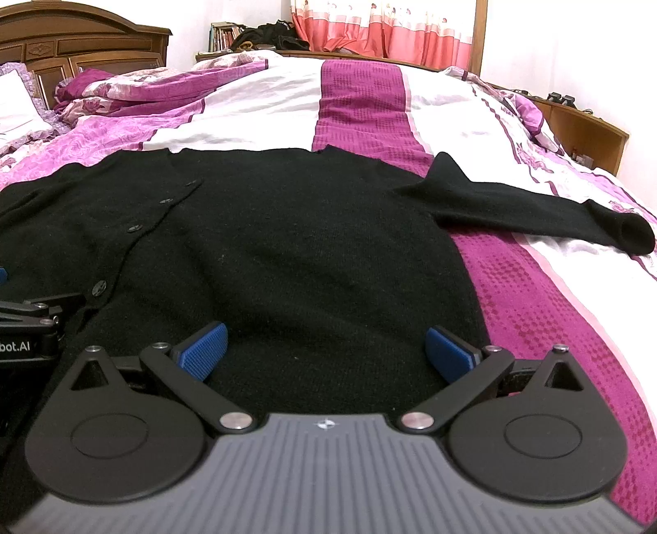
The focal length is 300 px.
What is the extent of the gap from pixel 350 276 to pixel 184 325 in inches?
3.79

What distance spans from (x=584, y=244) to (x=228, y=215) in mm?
357

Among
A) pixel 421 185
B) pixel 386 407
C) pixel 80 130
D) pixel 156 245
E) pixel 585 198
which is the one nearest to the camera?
pixel 386 407

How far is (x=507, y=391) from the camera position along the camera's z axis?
3.06 inches

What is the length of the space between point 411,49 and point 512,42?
1.019m

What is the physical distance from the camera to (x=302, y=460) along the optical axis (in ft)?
0.150

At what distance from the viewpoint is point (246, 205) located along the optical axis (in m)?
0.250

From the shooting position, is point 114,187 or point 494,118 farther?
point 494,118

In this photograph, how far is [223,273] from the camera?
17.2 centimetres

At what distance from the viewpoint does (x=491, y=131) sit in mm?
529

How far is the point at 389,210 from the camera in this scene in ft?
0.834

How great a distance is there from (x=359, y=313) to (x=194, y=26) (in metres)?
2.731

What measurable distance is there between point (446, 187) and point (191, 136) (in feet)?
1.322

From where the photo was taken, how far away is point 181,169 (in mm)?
346

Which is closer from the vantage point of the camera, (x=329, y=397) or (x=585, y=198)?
(x=329, y=397)

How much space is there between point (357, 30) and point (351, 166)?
251.6cm

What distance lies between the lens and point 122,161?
363 millimetres

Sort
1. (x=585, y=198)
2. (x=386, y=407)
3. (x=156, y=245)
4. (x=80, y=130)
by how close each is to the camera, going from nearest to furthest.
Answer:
(x=386, y=407) → (x=156, y=245) → (x=585, y=198) → (x=80, y=130)

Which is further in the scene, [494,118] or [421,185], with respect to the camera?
[494,118]

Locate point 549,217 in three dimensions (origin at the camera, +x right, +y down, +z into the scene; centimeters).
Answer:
(23.8, -4.3, 26.7)

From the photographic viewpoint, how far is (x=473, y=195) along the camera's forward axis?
0.274m

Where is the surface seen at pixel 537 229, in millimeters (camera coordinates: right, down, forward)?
(204, -28, 249)

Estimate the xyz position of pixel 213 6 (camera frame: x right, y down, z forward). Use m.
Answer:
(-1.026, -2.245, 1.918)
